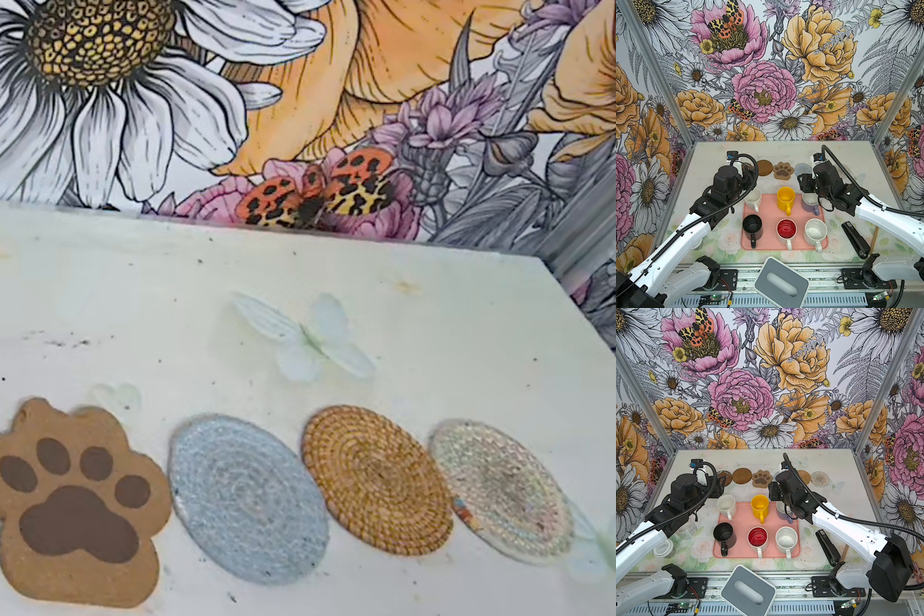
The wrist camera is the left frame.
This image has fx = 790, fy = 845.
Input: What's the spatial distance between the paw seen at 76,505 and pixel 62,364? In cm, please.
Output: Looks like 10.3 cm.
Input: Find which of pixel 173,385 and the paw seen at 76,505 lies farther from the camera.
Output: Pixel 173,385 is the more distant one.
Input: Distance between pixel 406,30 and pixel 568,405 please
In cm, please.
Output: About 31.8 cm.
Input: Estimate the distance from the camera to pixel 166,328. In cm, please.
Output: 56.6 cm or so.
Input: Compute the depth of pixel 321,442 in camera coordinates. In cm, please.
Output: About 56.8 cm from the camera.
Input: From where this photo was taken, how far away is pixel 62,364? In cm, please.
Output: 49.2 cm.
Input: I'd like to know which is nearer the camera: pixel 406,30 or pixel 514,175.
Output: Pixel 406,30.
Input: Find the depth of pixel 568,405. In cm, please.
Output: It's about 76.0 cm away.
